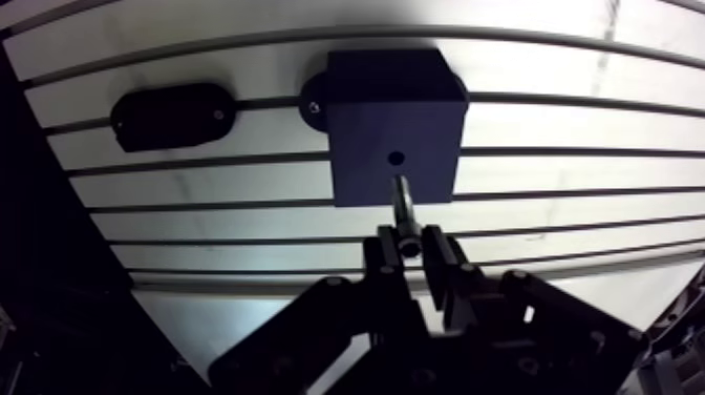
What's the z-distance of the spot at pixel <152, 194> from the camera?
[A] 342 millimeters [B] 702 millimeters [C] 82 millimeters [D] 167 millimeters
A
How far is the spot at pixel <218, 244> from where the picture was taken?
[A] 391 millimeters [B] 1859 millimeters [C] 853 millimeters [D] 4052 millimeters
A
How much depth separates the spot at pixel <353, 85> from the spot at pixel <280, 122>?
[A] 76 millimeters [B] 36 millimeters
A
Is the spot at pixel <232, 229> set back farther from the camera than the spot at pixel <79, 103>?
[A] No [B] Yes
B
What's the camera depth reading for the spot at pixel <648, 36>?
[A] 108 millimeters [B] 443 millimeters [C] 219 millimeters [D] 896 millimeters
C
